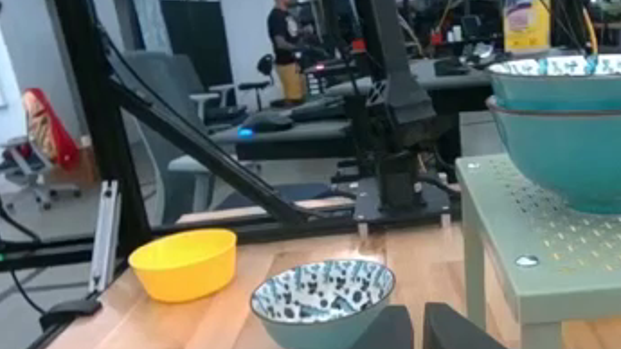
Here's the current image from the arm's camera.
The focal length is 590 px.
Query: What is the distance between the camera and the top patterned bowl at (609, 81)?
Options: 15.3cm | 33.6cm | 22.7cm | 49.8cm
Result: 22.7cm
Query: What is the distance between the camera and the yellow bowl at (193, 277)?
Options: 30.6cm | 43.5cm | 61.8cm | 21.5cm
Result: 61.8cm
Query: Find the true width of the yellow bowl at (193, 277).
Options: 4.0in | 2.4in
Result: 4.0in
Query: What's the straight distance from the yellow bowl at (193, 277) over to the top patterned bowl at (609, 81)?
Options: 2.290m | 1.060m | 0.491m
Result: 0.491m
